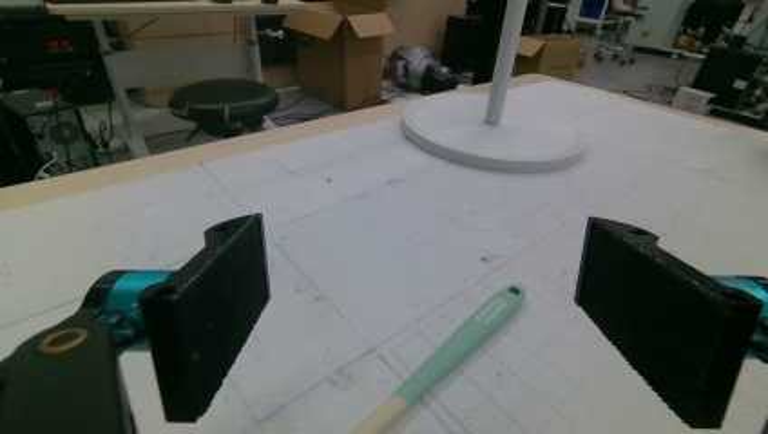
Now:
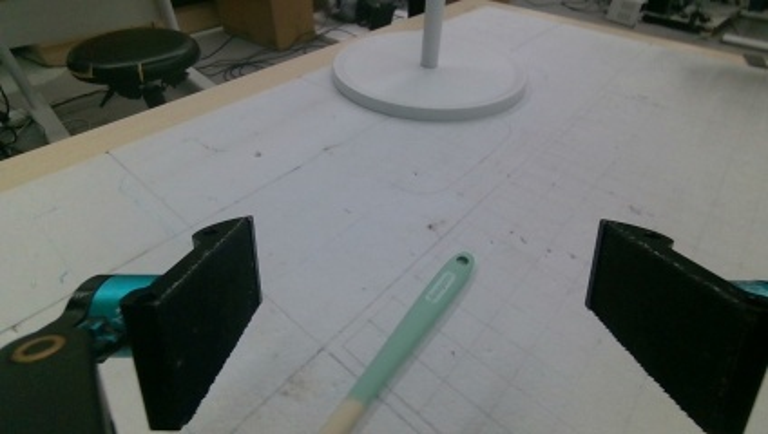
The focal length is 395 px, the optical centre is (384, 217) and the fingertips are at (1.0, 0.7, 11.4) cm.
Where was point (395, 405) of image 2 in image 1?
[438, 412]
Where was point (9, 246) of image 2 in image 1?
[114, 227]
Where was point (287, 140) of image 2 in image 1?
[355, 171]
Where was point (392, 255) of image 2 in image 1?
[445, 279]
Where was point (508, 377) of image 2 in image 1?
[554, 405]
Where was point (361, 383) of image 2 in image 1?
[406, 385]
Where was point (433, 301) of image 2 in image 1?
[483, 322]
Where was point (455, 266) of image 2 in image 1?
[506, 295]
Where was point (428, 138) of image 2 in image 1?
[487, 184]
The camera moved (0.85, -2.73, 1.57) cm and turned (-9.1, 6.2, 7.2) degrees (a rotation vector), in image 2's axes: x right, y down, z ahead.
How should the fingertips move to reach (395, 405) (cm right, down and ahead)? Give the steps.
In image 1: (438, 412)
Lens distortion: small
With the camera's turn undone = (438, 412) rotated by (9.1, -6.2, -7.2) degrees = (411, 333)
Shift in y = 333 - 405 = -72 px
Pixels from centre = 333 - 217 = 116 px
Depth = (focal length * move down - pixels from centre * move ahead) / shift = (395 * (-2.73) - 116 * 1.57) / (-72) = (-1078.35 - 182.12) / (-72) = -1260.47 / (-72) = 17.5 cm
Right of the camera = (x - centre x) * depth / focal length = (395 - 384) * 17.5 / 395 = 0.5 cm
Down from the camera = (y - centre y) * depth / focal length = (405 - 217) * 17.5 / 395 = 8.3 cm
From the fingertips = (right, down, depth) - fingertips = (0.5, 8.3, 17.5) - (1.0, 0.7, 11.4) = (-0.5, 7.6, 6.1) cm
Between the fingers? no
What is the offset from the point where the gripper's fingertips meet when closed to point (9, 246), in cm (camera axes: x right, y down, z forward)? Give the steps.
In image 1: (114, 227)
Lens distortion: small
With the camera's turn undone = (114, 227) rotated by (9.1, -6.2, -7.2) degrees = (45, 202)
Shift in y = 202 - 246 = -44 px
Pixels from centre = 202 - 217 = -15 px
Depth = (focal length * move down - pixels from centre * move ahead) / shift = (395 * (-2.73) - (-15) * 1.57) / (-44) = (-1078.35 - (-23.55)) / (-44) = -1054.8 / (-44) = 24.0 cm
Right of the camera ≈ -23.0 cm
Down from the camera ≈ 1.8 cm
From the fingertips = (right, down, depth) - fingertips = (-23.0, 1.8, 24.0) - (1.0, 0.7, 11.4) = (-24.0, 1.1, 12.6) cm
Between the fingers? no
